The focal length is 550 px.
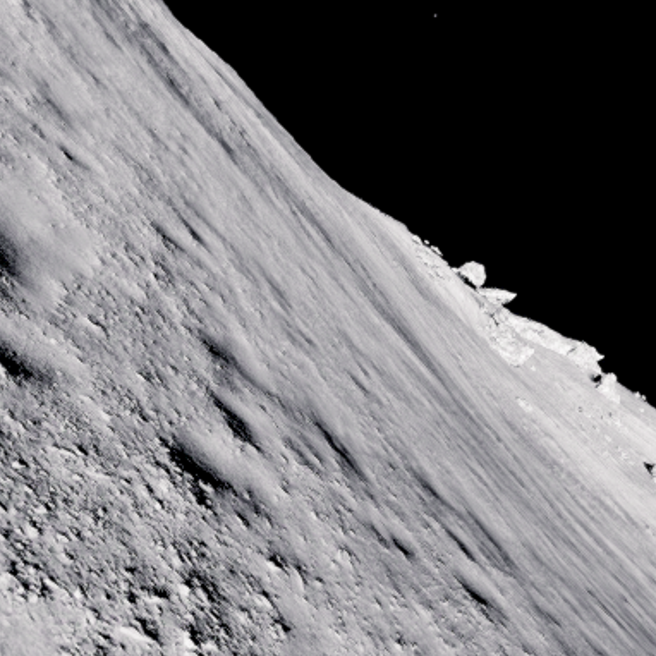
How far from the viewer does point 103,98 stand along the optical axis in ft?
31.4

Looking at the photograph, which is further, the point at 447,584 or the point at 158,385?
the point at 447,584

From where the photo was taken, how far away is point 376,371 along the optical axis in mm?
11594

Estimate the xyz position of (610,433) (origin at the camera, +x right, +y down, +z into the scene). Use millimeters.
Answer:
(29323, 11053, 55217)

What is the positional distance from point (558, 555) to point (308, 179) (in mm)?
25254

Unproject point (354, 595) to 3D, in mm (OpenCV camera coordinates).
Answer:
(217, 2127, 4218)

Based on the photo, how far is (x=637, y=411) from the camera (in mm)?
69546

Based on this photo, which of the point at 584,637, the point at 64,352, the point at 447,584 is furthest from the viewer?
the point at 584,637

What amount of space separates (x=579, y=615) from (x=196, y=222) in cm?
961

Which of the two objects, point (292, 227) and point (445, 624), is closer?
point (445, 624)

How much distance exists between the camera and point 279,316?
8.67m

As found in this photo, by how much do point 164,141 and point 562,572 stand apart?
474 inches

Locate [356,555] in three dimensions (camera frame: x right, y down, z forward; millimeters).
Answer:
(260, 2036, 4756)

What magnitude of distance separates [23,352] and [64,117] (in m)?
5.15

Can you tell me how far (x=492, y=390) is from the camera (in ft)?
116

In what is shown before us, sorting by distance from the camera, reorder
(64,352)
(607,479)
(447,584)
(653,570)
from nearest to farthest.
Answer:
(64,352)
(447,584)
(653,570)
(607,479)

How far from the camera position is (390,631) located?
421 cm

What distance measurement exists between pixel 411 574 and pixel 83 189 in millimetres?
5406

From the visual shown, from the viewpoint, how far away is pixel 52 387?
346 cm

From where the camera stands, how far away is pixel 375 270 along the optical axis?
1107 inches

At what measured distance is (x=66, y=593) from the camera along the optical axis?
244cm

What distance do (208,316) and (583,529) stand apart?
21580mm

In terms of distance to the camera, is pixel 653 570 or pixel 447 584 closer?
pixel 447 584
